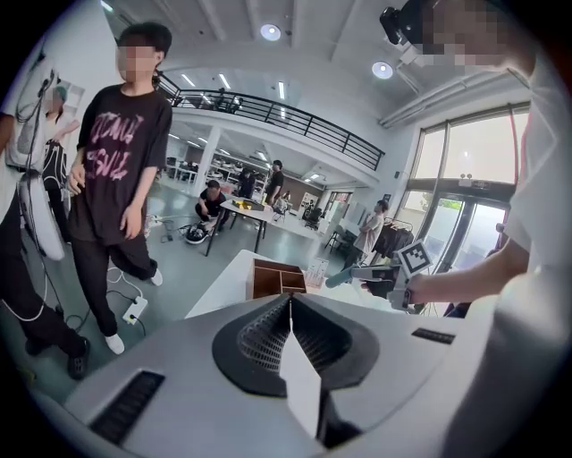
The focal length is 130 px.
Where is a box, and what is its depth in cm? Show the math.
Position in the image: (271, 277)
Opposite edges: (252, 279), (304, 279)
Size in pixels = 304 - 252 = 52 px
Actual size ~ 19.5 cm
Depth = focal length * actual size / size in pixels = 130 * 19.5 / 52 = 48.8 cm
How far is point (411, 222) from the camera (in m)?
2.546
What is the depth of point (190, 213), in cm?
264.6
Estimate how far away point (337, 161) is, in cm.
355.5
